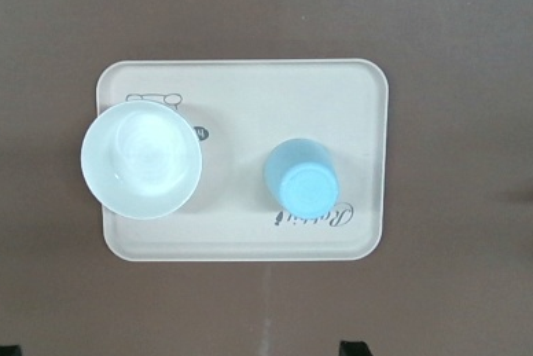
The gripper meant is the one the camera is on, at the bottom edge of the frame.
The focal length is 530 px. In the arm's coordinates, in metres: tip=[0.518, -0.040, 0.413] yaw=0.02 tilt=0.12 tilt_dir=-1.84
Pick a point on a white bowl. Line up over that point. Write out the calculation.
White bowl: pixel (140, 149)
Going straight down, the gripper lands at: (220, 131)
Offset right in the image ≈ -0.083 m
Offset up in the image ≈ -0.014 m
Image right, in the arm's axes = (cos(yaw), sin(yaw)) = (cos(0.02), sin(0.02)) = (1.000, 0.020)
Image up, in the arm's axes = (-sin(yaw), cos(yaw)) = (-0.020, 1.000)
Move = offset right * image right + offset up * image up = -0.083 * (1.000, 0.020) + (-0.014) * (-0.020, 1.000) = (-0.083, -0.016) m
Goal = tip + move = (0.518, -0.040) + (-0.083, -0.016) = (0.435, -0.056) m
Distance to move = sqrt((-0.083)^2 + (-0.016)^2) = 0.085 m
Lined up to begin with (within 0.02 m)? 0.085 >= 0.02, so no
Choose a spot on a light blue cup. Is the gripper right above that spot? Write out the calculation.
Light blue cup: pixel (300, 172)
Going straight down, the gripper lands at: (220, 131)
Offset right in the image ≈ 0.076 m
Offset up in the image ≈ -0.026 m
Image right, in the arm's axes = (cos(yaw), sin(yaw)) = (cos(0.02), sin(0.02)) = (1.000, 0.020)
Image up, in the arm's axes = (-sin(yaw), cos(yaw)) = (-0.020, 1.000)
Move = offset right * image right + offset up * image up = 0.076 * (1.000, 0.020) + (-0.026) * (-0.020, 1.000) = (0.077, -0.024) m
Goal = tip + move = (0.518, -0.040) + (0.077, -0.024) = (0.595, -0.064) m
Distance to move = sqrt(0.077^2 + (-0.024)^2) = 0.081 m
Lined up (within 0.02 m)? 0.081 >= 0.02, so no
